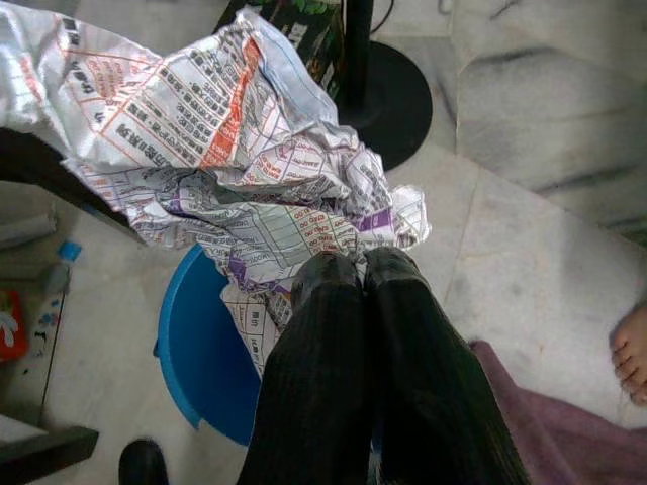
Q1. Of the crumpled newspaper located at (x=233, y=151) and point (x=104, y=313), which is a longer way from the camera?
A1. point (x=104, y=313)

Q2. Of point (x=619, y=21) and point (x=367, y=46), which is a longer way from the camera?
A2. point (x=619, y=21)

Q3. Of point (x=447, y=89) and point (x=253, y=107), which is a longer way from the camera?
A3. point (x=447, y=89)

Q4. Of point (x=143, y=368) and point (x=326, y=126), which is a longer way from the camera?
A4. point (x=143, y=368)

